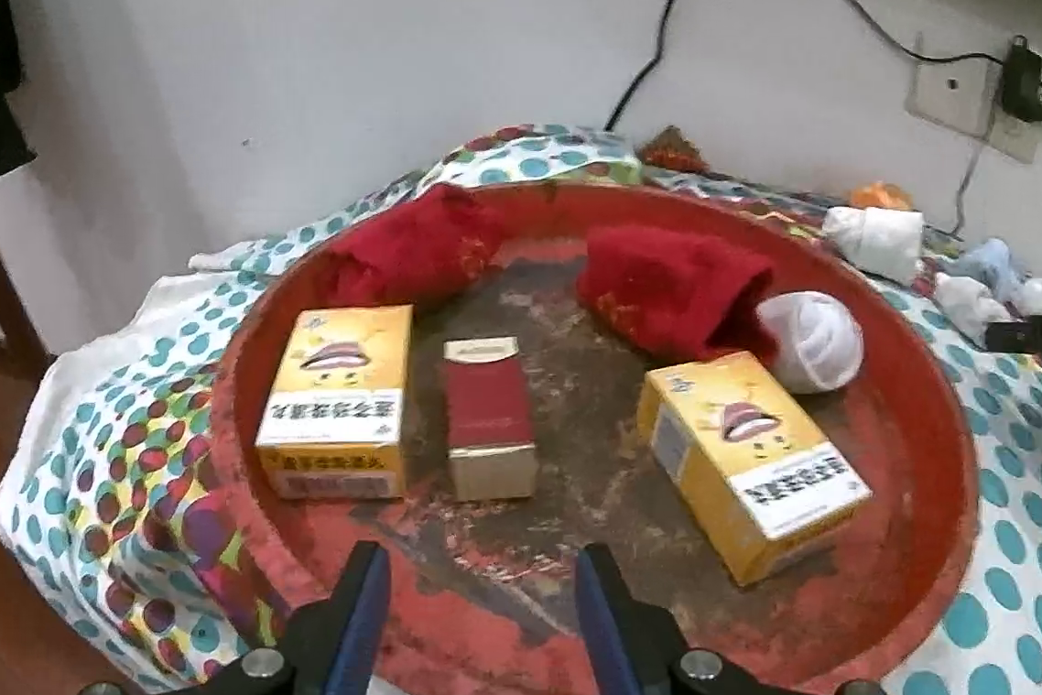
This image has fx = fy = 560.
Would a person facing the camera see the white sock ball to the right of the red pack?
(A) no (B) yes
(A) no
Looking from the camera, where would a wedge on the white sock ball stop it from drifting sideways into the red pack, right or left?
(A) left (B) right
(A) left
